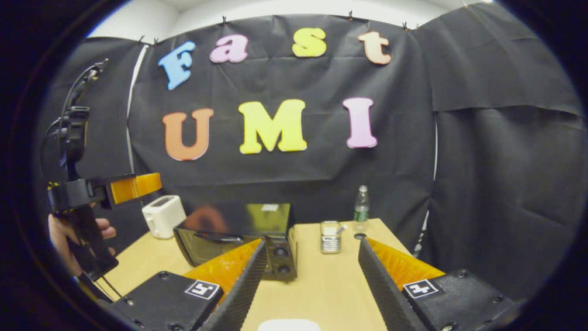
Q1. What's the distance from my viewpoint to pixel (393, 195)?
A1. 96.4 cm

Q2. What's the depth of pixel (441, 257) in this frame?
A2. 71.3 cm

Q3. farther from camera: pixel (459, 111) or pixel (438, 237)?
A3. pixel (438, 237)

